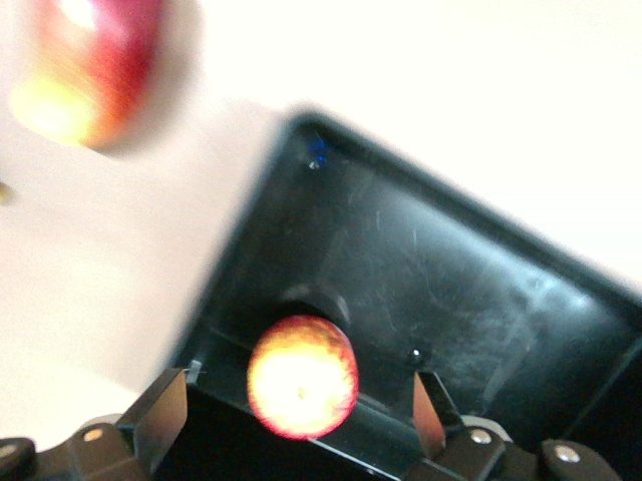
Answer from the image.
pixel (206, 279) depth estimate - 29 centimetres.
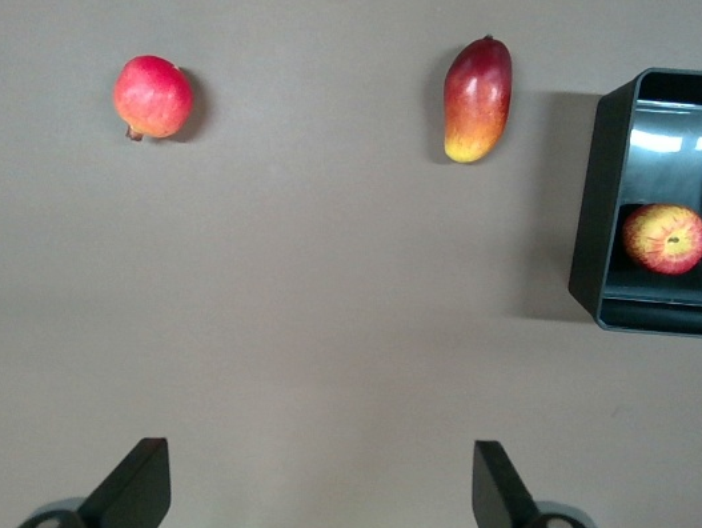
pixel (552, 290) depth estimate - 59 centimetres.
